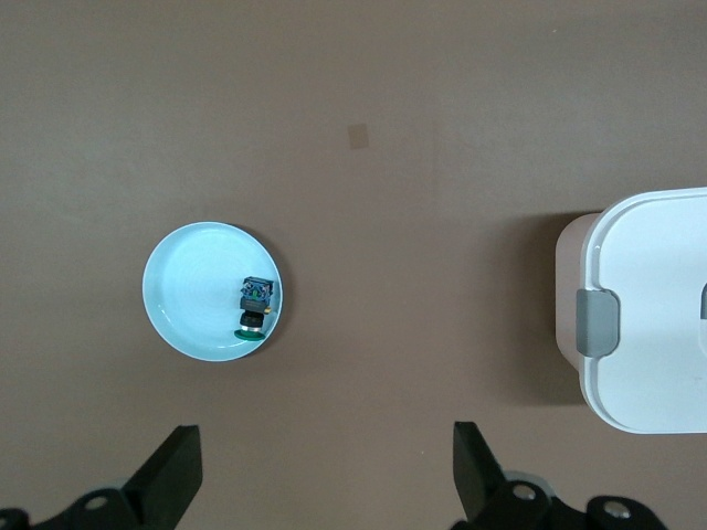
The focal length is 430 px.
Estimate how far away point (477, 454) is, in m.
0.124
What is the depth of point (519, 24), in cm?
50.8
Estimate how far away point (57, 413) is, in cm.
60.9
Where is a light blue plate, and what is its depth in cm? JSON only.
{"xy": [197, 269], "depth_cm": 56.8}
